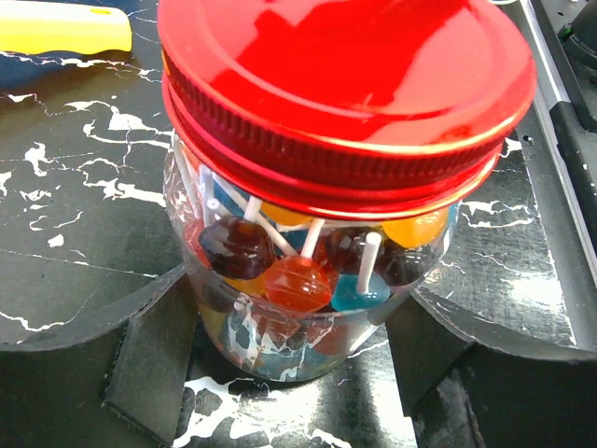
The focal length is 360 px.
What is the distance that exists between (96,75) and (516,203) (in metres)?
0.27

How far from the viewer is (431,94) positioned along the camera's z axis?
0.06m

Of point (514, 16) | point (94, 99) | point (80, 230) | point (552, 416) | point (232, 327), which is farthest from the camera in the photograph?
point (514, 16)

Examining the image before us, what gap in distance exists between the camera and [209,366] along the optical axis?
0.495ft

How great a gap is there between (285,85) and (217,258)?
0.04 meters

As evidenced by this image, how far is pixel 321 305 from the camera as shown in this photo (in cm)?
8.5

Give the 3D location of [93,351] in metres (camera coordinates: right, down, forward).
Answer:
(-0.040, 0.024, 0.069)

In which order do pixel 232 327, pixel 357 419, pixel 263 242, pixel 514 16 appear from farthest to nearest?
pixel 514 16 > pixel 357 419 > pixel 232 327 > pixel 263 242

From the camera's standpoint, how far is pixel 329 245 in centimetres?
7.3

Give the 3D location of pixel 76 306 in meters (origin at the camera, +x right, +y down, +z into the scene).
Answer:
(-0.096, 0.034, 0.155)

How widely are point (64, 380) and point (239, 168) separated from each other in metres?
0.05

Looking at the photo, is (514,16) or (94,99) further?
(514,16)

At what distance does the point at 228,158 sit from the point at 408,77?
0.101 feet

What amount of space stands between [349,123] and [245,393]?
13.0 cm

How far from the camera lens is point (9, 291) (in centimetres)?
15.4

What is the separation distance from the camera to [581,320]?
20.1 cm

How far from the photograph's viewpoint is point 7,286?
15.5 centimetres

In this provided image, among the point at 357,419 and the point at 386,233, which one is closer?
the point at 386,233

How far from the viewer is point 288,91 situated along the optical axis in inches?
2.04

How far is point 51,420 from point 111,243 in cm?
12.5

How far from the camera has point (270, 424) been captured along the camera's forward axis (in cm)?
14.3

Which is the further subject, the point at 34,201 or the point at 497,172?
the point at 497,172

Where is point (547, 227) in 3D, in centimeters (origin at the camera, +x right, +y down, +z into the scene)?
(16.2, 0.0, 23.6)
